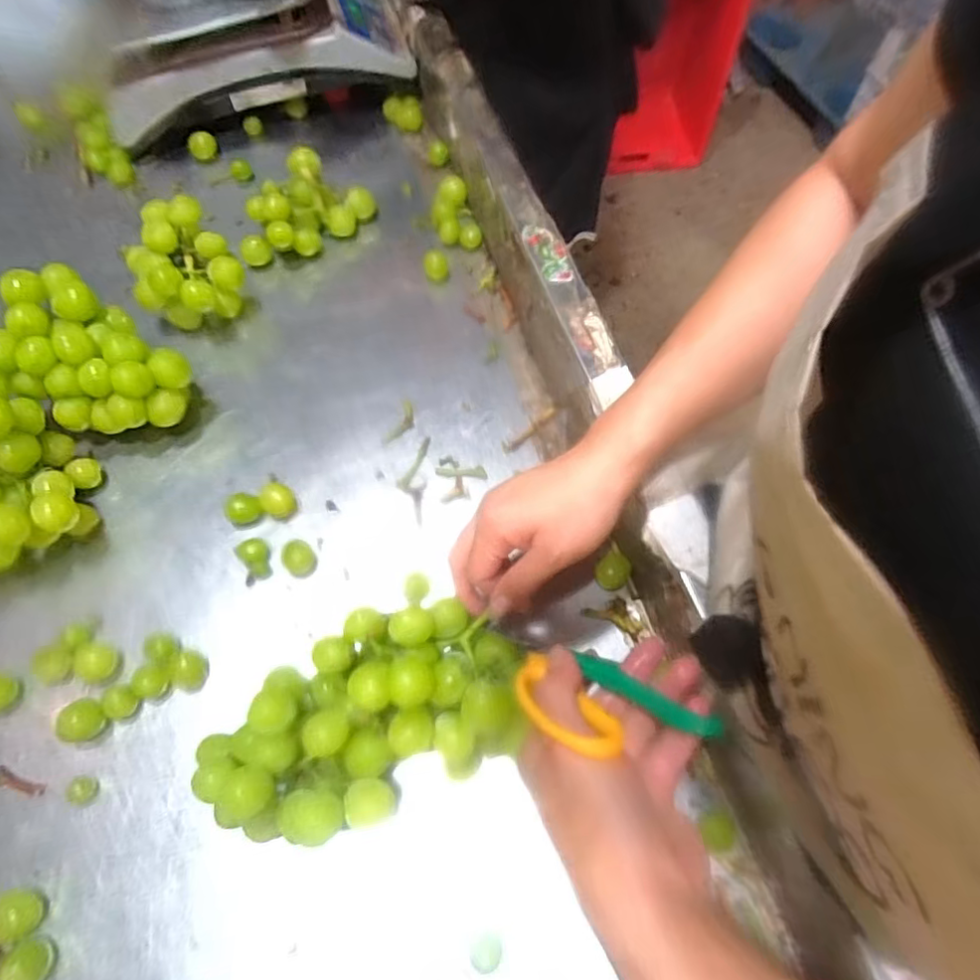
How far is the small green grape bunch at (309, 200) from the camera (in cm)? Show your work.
Edge pixels: (241, 255), (374, 198)
Physical size ≈ 13.5 cm
Size in the image = √((374 − 241)² + (255 − 198)²) = 145 px
Focal length ≈ 600 px
Depth = focal length × physical size ÷ size in the image = 600 × 13.5 ÷ 145 = 55.9 cm
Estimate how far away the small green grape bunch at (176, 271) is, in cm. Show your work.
Edge pixels: (184, 194), (184, 331)
Physical size ≈ 12.2 cm
Size in the image = 331 − 194 = 137 px
Depth = focal length × physical size ÷ size in the image = 600 × 12.2 ÷ 137 = 53.4 cm
